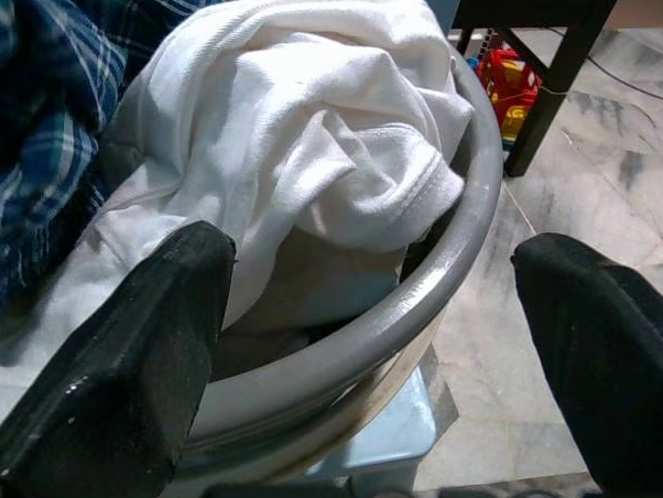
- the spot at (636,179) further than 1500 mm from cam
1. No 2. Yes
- 1. No
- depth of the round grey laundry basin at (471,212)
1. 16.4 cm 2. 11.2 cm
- 1. 16.4 cm
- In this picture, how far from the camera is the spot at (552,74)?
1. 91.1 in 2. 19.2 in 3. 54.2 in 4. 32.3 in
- 4. 32.3 in
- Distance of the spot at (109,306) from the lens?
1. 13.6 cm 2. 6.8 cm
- 2. 6.8 cm
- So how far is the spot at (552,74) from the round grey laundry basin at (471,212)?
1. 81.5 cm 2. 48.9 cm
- 1. 81.5 cm
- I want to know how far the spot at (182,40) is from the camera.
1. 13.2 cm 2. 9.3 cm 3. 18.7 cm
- 1. 13.2 cm
